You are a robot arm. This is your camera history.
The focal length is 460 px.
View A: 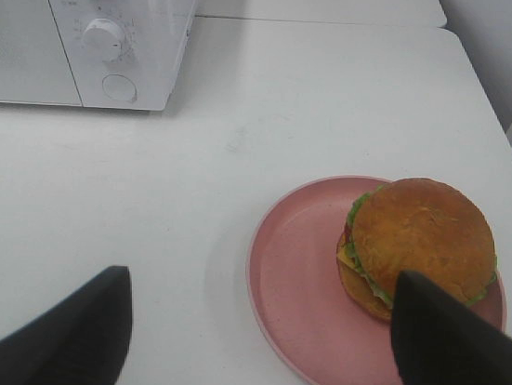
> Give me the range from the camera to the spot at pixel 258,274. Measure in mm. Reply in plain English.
In camera coordinates, the spot at pixel 258,274 has a depth of 394 mm.
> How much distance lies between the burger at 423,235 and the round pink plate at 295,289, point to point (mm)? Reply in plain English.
The burger at 423,235 and the round pink plate at 295,289 are 123 mm apart.
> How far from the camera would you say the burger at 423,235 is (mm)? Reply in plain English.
The distance from the camera to the burger at 423,235 is 312 mm.
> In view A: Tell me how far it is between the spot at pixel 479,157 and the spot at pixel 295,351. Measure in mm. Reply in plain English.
The Euclidean distance from the spot at pixel 479,157 to the spot at pixel 295,351 measures 303 mm.
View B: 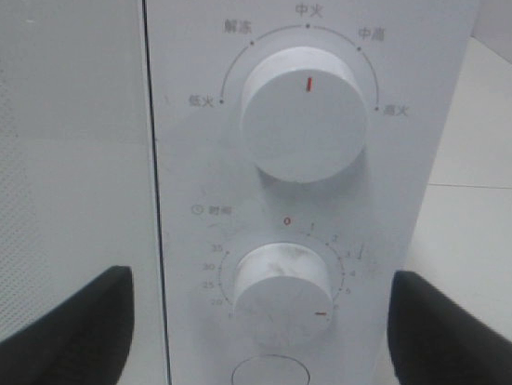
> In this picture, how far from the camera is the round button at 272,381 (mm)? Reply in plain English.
The round button at 272,381 has a depth from the camera of 214 mm.
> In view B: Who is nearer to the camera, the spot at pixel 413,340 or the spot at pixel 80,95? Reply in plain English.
In the depth comparison of the spot at pixel 413,340 and the spot at pixel 80,95, the closer one is the spot at pixel 413,340.
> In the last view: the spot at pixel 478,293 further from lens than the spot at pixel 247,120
Yes
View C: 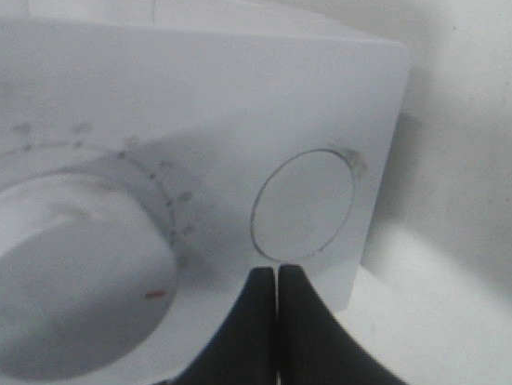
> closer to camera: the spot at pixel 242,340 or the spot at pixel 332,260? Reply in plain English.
For the spot at pixel 242,340 versus the spot at pixel 332,260, closer to the camera is the spot at pixel 242,340.
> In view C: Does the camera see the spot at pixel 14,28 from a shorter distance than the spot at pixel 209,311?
Yes
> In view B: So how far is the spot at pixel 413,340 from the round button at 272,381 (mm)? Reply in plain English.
The spot at pixel 413,340 and the round button at 272,381 are 122 mm apart.
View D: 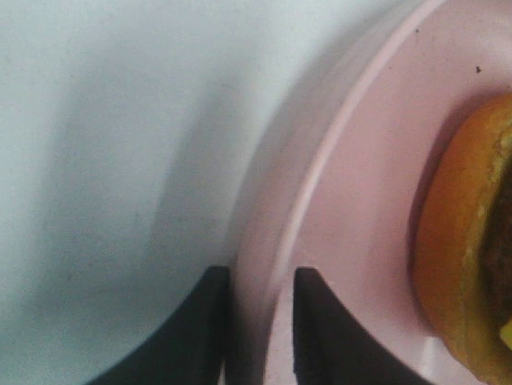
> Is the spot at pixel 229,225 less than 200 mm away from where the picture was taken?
Yes
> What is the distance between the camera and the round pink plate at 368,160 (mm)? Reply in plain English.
The camera is separated from the round pink plate at 368,160 by 135 mm.
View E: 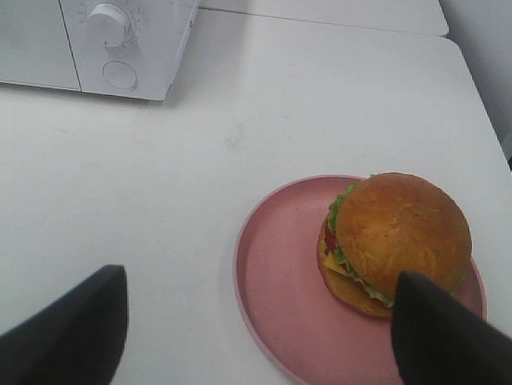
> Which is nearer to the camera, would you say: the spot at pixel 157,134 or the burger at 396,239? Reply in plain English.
Depth-wise, of the spot at pixel 157,134 and the burger at 396,239, the nearer is the burger at 396,239.
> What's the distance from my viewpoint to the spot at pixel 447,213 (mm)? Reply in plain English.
Looking through the camera, the spot at pixel 447,213 is about 330 mm away.
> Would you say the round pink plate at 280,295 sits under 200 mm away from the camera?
No
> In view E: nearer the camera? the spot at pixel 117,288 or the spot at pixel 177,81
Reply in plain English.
Looking at the spot at pixel 117,288 and the spot at pixel 177,81, the camera sits closer to the spot at pixel 117,288.
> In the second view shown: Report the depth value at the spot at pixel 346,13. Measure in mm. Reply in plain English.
From where the picture was taken, the spot at pixel 346,13 is about 130 mm away.
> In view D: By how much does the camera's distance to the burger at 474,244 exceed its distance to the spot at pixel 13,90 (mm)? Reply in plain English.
The burger at 474,244 is more remote from the camera than the spot at pixel 13,90 by 38 mm.
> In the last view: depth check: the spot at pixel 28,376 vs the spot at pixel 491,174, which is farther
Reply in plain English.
Of the spot at pixel 28,376 and the spot at pixel 491,174, the camera is farther from the spot at pixel 491,174.
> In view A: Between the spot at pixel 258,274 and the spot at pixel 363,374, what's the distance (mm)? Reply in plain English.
Measured in 3D, the distance from the spot at pixel 258,274 to the spot at pixel 363,374 is 111 mm.
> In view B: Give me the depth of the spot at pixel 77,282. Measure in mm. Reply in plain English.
The spot at pixel 77,282 lies at roughly 186 mm from the camera.
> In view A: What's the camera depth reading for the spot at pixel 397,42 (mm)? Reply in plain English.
The distance between the camera and the spot at pixel 397,42 comes out to 646 mm.
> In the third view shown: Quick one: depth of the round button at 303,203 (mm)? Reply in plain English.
The depth of the round button at 303,203 is 124 mm.
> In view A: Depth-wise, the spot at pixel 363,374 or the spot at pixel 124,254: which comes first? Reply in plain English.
Looking at the spot at pixel 363,374 and the spot at pixel 124,254, what sits nearer the lens is the spot at pixel 363,374.
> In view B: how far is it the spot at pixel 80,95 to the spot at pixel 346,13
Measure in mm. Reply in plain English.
The spot at pixel 346,13 lies at a distance from the spot at pixel 80,95 of about 84 mm.
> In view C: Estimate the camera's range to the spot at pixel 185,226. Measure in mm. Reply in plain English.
The z-distance from the camera to the spot at pixel 185,226 is 108 mm.
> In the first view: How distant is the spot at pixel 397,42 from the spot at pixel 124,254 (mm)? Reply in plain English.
The real-world distance between the spot at pixel 124,254 and the spot at pixel 397,42 is approximately 471 mm.
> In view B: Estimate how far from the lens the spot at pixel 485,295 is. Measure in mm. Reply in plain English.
The distance between the lens and the spot at pixel 485,295 is 327 mm.
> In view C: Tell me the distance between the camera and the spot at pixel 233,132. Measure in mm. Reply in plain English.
Seen from the camera, the spot at pixel 233,132 lies at a depth of 103 mm.
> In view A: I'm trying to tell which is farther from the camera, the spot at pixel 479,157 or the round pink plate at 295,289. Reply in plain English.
For the spot at pixel 479,157 versus the round pink plate at 295,289, the deeper object is the spot at pixel 479,157.
